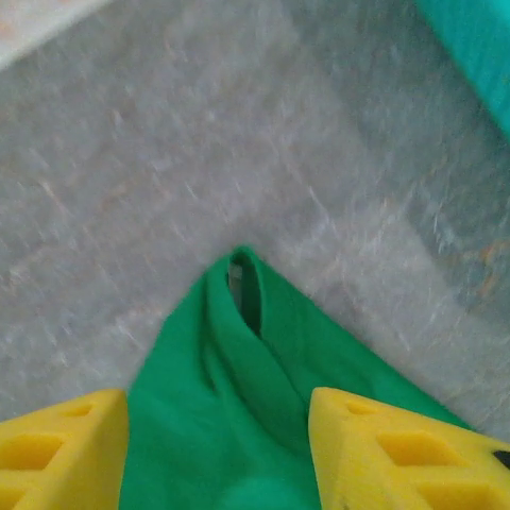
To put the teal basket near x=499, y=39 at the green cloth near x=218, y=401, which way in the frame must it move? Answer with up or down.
Down
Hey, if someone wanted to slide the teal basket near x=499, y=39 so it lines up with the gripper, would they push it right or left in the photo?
Left
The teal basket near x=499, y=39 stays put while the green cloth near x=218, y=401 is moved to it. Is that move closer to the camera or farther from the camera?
Closer
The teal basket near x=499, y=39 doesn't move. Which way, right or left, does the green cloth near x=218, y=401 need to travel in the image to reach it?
Right
